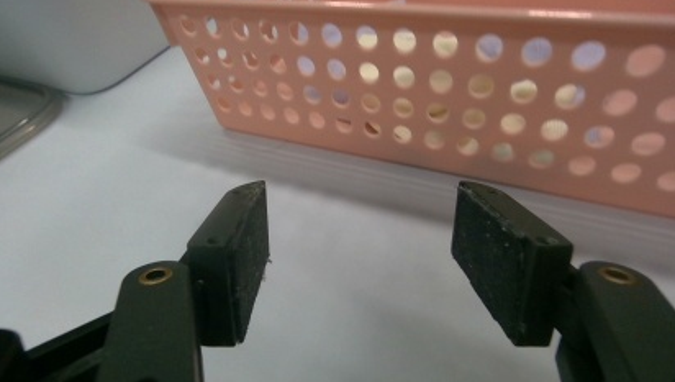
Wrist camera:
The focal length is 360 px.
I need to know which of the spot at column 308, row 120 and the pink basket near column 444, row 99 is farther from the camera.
the spot at column 308, row 120
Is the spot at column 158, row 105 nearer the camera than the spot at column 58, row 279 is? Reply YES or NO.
NO
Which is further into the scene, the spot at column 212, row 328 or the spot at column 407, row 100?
the spot at column 407, row 100
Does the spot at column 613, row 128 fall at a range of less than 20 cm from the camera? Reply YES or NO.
YES
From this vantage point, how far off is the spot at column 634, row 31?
~10.4 cm
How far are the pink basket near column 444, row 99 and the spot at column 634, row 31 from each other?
~6.0 cm
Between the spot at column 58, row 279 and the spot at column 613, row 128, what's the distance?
~24.1 cm
